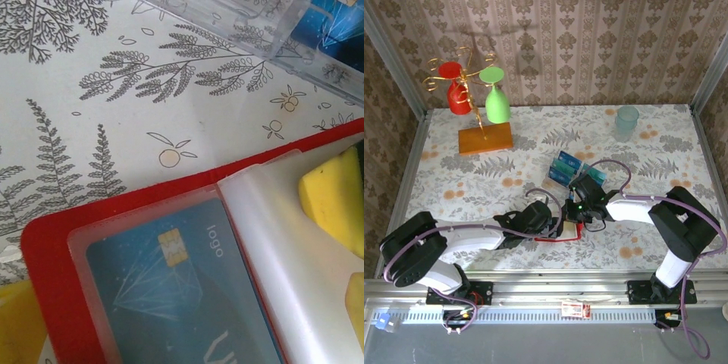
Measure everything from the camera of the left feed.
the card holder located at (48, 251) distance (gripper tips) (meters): 0.05
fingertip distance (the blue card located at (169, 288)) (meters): 0.01
